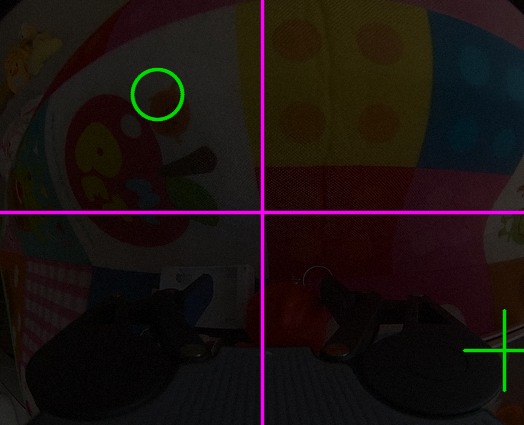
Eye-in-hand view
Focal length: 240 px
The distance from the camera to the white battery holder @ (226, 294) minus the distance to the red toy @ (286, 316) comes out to 0.061 m.
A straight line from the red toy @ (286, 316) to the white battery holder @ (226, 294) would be 0.073 m long.
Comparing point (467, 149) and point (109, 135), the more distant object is point (109, 135).
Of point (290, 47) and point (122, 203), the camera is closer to point (290, 47).
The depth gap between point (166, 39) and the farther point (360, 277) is 0.087 m.
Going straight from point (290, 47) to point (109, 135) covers 0.122 m.
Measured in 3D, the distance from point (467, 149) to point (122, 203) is 0.235 m.
